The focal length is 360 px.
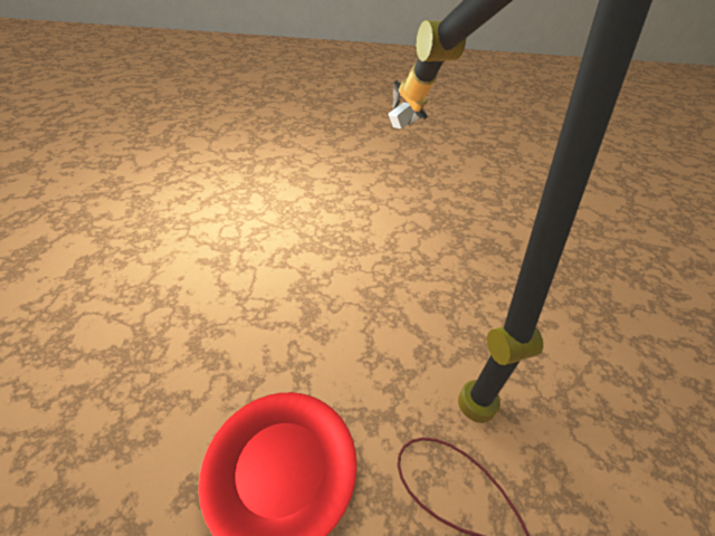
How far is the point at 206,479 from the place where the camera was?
1.771ft

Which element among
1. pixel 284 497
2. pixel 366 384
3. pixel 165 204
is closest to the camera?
pixel 284 497

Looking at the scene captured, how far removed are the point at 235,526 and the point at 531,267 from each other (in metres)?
0.527

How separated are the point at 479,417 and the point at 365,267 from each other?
1.420 feet

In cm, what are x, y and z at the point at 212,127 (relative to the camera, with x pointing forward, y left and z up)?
(145.7, 58.1, 56.3)

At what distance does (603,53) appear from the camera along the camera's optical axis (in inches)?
12.56

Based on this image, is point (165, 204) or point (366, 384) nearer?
point (366, 384)

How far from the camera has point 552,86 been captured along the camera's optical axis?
2.141 m

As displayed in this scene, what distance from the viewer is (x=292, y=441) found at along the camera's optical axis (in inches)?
23.47

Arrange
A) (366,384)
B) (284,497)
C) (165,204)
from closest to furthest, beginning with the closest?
(284,497), (366,384), (165,204)

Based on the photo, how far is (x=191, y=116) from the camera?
1.524 m

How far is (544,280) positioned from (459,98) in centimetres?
172.2

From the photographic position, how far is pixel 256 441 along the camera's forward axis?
0.593m

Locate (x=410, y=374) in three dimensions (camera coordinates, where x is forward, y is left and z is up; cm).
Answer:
(70.3, -10.3, -20.7)

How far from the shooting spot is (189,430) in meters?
0.603

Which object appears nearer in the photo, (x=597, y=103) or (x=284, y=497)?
(x=597, y=103)

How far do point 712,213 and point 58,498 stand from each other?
1816 mm

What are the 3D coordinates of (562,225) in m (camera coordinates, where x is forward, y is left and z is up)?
(0.404, -0.228, 0.048)

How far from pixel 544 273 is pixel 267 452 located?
492 millimetres

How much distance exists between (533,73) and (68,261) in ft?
8.662

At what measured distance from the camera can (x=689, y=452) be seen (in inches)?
24.61

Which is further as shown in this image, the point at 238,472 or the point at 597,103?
the point at 238,472

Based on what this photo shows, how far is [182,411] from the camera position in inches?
24.63
